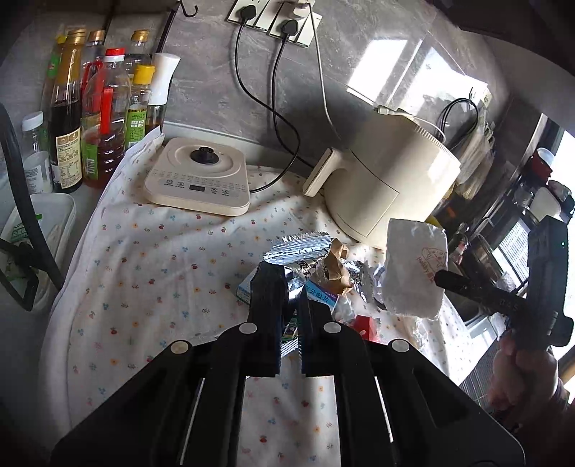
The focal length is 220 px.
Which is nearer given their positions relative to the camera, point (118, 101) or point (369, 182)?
point (118, 101)

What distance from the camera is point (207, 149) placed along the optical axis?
376 mm

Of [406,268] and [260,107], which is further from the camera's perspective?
[260,107]

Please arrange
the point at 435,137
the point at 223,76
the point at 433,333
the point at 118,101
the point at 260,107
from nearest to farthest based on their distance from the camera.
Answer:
the point at 118,101 < the point at 433,333 < the point at 223,76 < the point at 260,107 < the point at 435,137

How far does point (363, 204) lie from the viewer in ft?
1.255

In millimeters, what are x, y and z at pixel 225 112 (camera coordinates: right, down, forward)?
(-134, -256, 421)

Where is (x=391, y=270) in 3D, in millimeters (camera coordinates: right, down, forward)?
(117, 45, 224)

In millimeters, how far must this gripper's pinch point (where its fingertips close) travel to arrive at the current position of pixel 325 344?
62

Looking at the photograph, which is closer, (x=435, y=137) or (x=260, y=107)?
(x=260, y=107)

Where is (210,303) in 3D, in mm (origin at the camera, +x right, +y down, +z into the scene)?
(-82, 79, 219)

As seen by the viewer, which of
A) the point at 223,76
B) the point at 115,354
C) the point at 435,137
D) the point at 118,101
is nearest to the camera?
the point at 115,354

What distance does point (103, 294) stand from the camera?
0.162 meters

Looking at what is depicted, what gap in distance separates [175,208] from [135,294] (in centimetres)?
14.1

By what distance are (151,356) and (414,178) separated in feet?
1.432

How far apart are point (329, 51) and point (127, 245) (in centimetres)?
51.6

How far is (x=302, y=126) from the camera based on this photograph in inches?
18.95

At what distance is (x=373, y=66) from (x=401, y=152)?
0.896 ft

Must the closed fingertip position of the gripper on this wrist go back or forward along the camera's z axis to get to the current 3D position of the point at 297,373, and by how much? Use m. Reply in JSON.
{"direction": "forward", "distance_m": 0.063}

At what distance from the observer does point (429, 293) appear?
0.196 meters

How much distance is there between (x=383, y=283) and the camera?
22.7cm

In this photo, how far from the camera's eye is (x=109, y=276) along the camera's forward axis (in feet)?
0.586

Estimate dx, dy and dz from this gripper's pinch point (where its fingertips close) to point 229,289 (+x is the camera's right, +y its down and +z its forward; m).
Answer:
(-0.066, 0.033, 0.112)

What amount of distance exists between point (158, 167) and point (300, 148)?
337 millimetres

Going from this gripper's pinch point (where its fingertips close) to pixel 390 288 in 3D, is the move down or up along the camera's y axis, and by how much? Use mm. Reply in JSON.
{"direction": "down", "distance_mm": 30}

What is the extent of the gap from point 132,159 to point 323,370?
40.8cm

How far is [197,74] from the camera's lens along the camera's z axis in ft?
1.126

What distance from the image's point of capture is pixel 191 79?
0.346m
